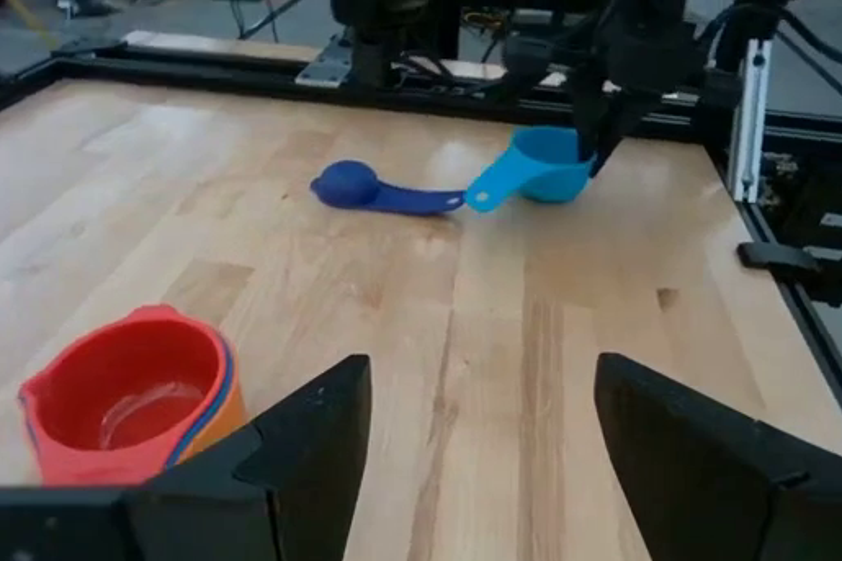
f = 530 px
Question: Counting pixel rows from the top of the image, which of the orange cup located at <131, 403> or the blue cup located at <538, 170> has the higher row index?
A: the blue cup
B: the orange cup
Answer: B: the orange cup

Question: If you edit the photo so the blue cup located at <538, 170> and the orange cup located at <131, 403> trade places, would the orange cup located at <131, 403> then be on the left or right of the blue cup located at <538, 170>?
A: left
B: right
Answer: B: right

Question: If the orange cup located at <131, 403> were shoved to the left across the picture, would it head toward the edge or the middle?
A: the middle
B: the edge
Answer: B: the edge

Question: Which would a lidar pulse from the camera bounce back from later: the orange cup located at <131, 403> or the blue cup located at <538, 170>?
A: the blue cup
B: the orange cup
Answer: A: the blue cup

